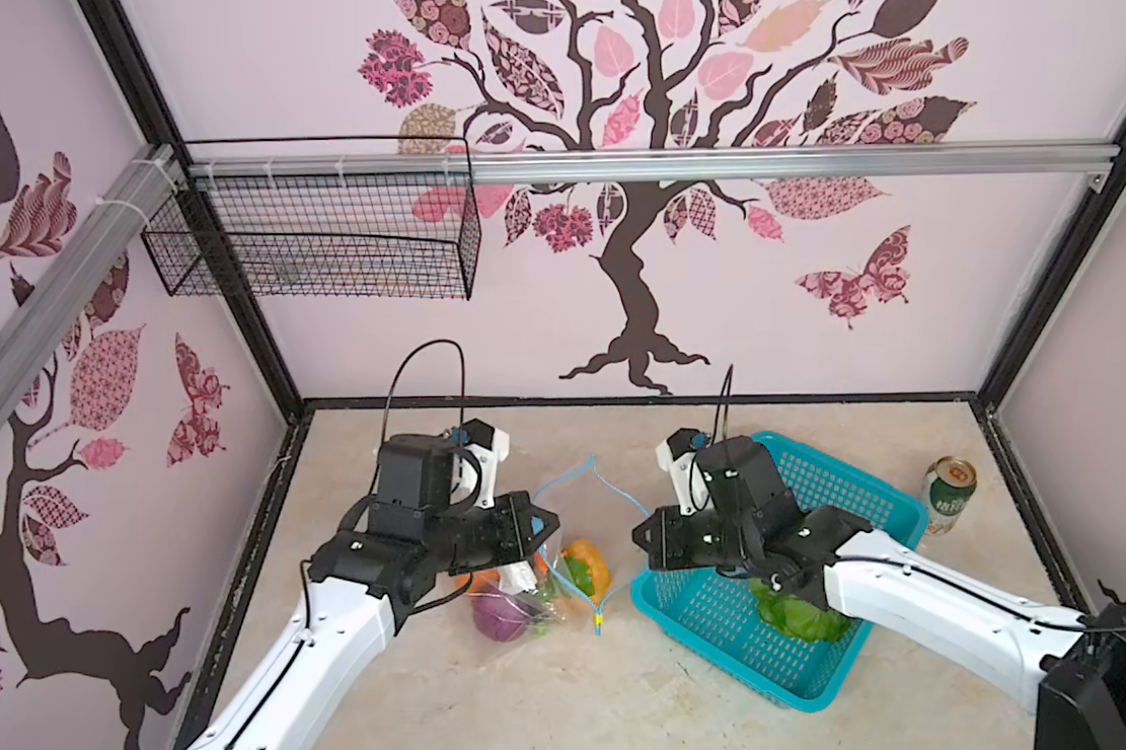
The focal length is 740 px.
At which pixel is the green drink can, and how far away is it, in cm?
(949, 483), 98.6 cm
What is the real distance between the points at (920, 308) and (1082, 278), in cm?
21.7
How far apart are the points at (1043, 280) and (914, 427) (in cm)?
28.1
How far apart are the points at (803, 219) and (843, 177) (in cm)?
7.4
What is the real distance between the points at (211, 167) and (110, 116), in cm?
11.0
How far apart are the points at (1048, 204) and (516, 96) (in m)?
0.75
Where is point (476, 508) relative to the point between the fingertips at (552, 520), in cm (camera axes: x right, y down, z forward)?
-6.3, -1.9, -10.8
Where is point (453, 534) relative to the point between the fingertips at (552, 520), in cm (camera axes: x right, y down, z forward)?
-8.0, 0.4, -13.5
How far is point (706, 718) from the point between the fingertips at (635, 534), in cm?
25.3
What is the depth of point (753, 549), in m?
0.65
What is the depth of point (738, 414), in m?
1.22
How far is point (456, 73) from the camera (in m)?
0.87
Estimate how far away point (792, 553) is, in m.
0.62
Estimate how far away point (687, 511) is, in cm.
76.4
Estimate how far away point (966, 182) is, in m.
1.00
